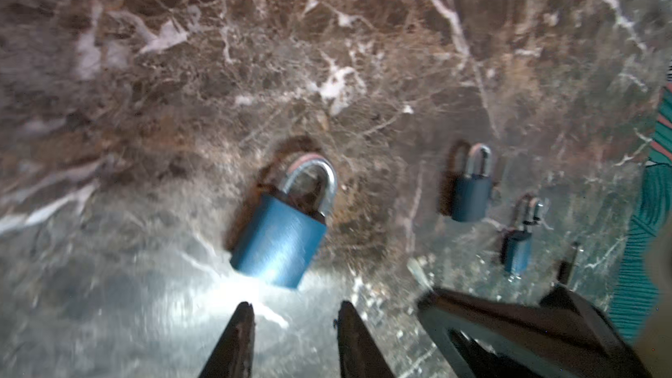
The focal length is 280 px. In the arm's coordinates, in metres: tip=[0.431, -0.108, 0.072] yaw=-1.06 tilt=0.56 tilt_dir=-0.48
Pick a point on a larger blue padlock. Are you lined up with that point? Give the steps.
Larger blue padlock: pixel (276, 248)
Going straight down, the gripper lands at: (247, 253)
Offset right in the image: about 0.014 m
Offset up in the image: about 0.000 m
Image right, in the arm's axes = (cos(yaw), sin(yaw)) = (cos(-1.06), sin(-1.06)) = (0.489, -0.872)
Image up, in the arm's axes = (-sin(yaw), cos(yaw)) = (0.872, 0.489)
Move = offset right * image right + offset up * image up = 0.014 * (0.489, -0.872) + 0.000 * (0.872, 0.489) = (0.007, -0.012) m
New position = tip + move = (0.431, -0.108) + (0.007, -0.012) = (0.438, -0.120) m
Length of the move = sqrt(0.007^2 + (-0.012)^2) = 0.014 m
Lined up (within 0.02 m)? 0.014 < 0.02, so yes
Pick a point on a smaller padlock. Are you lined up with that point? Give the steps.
Smaller padlock: pixel (472, 184)
Going straight down, the gripper lands at: (247, 253)
Offset right in the image: about 0.190 m
Offset up in the image: about 0.009 m
Image right, in the arm's axes = (cos(yaw), sin(yaw)) = (cos(-1.06), sin(-1.06)) = (0.489, -0.872)
Image up, in the arm's axes = (-sin(yaw), cos(yaw)) = (0.872, 0.489)
Move = offset right * image right + offset up * image up = 0.190 * (0.489, -0.872) + 0.009 * (0.872, 0.489) = (0.101, -0.161) m
New position = tip + move = (0.431, -0.108) + (0.101, -0.161) = (0.532, -0.269) m
Length of the move = sqrt(0.101^2 + (-0.161)^2) = 0.190 m
Lined up (within 0.02 m)? 0.190 >= 0.02, so no
